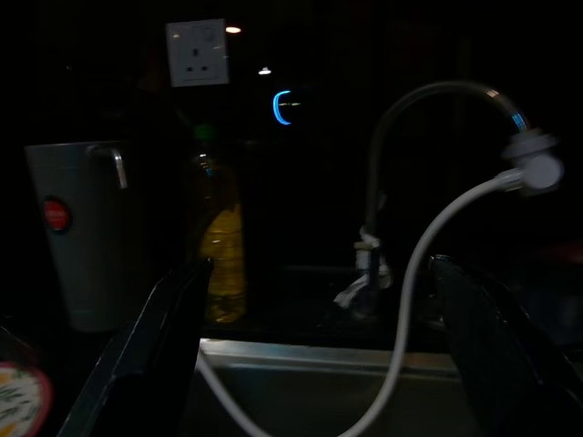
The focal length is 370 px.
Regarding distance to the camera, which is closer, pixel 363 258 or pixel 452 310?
pixel 452 310

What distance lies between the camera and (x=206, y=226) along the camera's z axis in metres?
0.476

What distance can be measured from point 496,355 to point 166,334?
0.066 meters

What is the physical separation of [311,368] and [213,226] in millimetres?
211

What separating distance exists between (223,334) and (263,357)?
6.3 cm

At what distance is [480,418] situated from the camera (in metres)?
0.079

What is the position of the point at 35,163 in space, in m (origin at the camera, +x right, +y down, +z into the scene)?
(-0.293, -0.050, 0.423)

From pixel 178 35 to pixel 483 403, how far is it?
1.727 feet

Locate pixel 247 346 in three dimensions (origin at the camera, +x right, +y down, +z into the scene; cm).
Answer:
(-5.5, 17.1, 45.5)

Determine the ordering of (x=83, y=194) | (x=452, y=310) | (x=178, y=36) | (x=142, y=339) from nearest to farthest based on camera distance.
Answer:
1. (x=142, y=339)
2. (x=452, y=310)
3. (x=83, y=194)
4. (x=178, y=36)

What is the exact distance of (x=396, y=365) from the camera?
0.412 metres

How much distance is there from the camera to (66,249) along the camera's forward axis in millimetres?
434

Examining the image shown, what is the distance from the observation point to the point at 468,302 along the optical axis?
0.280 ft

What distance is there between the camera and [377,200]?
45.0 cm

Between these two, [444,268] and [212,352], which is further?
[212,352]

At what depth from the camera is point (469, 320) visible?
0.085m

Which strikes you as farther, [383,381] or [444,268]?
[383,381]

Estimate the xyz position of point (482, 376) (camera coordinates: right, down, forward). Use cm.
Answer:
(4.0, 3.6, 7.8)

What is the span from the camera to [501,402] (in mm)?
71

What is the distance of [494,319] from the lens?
0.249 ft

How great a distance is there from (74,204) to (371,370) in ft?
1.274

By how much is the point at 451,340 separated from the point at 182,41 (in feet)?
1.655

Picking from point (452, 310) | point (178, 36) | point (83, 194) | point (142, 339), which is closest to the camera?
point (142, 339)
